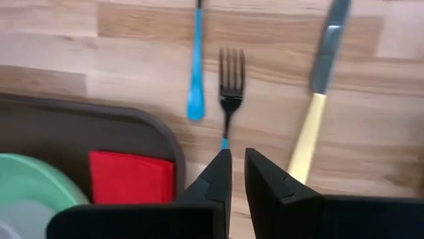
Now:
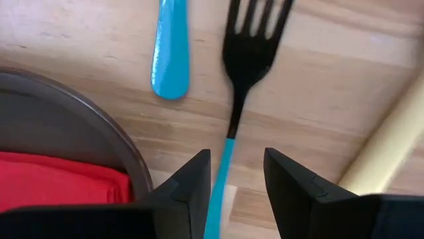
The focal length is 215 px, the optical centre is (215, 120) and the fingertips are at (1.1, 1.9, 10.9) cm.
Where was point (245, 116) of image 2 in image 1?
[231, 127]
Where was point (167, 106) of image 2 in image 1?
[194, 124]
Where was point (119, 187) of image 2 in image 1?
[169, 169]
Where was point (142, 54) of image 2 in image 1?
[182, 100]
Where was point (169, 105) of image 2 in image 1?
[195, 124]
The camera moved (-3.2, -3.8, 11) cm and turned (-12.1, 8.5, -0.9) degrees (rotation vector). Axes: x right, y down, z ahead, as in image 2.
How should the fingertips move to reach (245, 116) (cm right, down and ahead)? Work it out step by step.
Match in image 1: (231, 127)
Lens distortion: small
With the camera's turn undone = (231, 127) rotated by (12.1, -8.5, 0.9) degrees = (199, 81)
Shift in x = 199 - 245 = -46 px
Pixels from centre = 199 - 215 = -16 px
Depth = (focal length * move right - pixels from centre * move ahead) / shift = (215 * (-3.2) - (-16) * 11) / (-46) = (-688 - (-176)) / (-46) = -512 / (-46) = 11.1 cm
Right of the camera = (x - centre x) * depth / focal length = (245 - 215) * 11.1 / 215 = 1.5 cm
Down from the camera = (y - centre y) * depth / focal length = (116 - 120) * 11.1 / 215 = -0.2 cm
From the fingertips = (right, down, depth) - fingertips = (1.5, -0.2, 11.1) - (1.1, 1.9, 10.9) = (0.4, -2.1, 0.2) cm
Between the fingers? no
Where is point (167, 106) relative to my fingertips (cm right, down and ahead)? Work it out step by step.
Match in image 1: (194, 124)
Lens distortion: small
With the camera's turn undone = (194, 124) rotated by (12.1, -8.5, 0.9) degrees = (161, 77)
Shift in y = 77 - 106 = -29 px
Pixels from centre = 77 - 120 = -43 px
Depth = (focal length * move down - pixels from centre * move ahead) / shift = (215 * (-3.8) - (-43) * 11) / (-29) = (-817 - (-473)) / (-29) = -344 / (-29) = 11.9 cm
Right of the camera = (x - centre x) * depth / focal length = (167 - 215) * 11.9 / 215 = -2.7 cm
Down from the camera = (y - centre y) * depth / focal length = (106 - 120) * 11.9 / 215 = -0.8 cm
From the fingertips = (right, down, depth) - fingertips = (-2.7, -0.8, 11.9) - (1.1, 1.9, 10.9) = (-3.8, -2.7, 1.0) cm
Between the fingers? no
